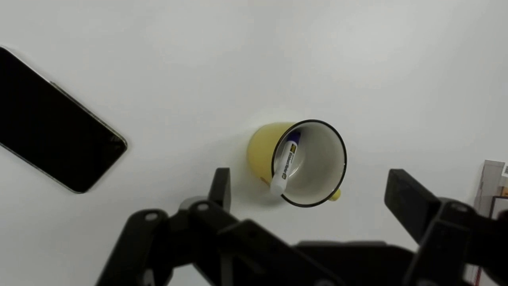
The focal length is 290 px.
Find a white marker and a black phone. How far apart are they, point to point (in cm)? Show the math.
White marker: at (285, 165), depth ≈ 29.8 cm
Black phone: at (51, 123), depth ≈ 28.4 cm
Offset in the image plane ≈ 23.3 cm
Depth offset = 29.8 − 28.4 = 1.4 cm
Total distance = √(offset in the image plane² + depth offset²) = √(23.3² + 1.4²) = 23.3 cm
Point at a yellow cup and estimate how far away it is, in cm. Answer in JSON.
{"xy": [264, 149], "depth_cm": 32.2}
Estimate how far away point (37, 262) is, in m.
0.299
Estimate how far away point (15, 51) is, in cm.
27.4
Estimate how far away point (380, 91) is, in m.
0.450
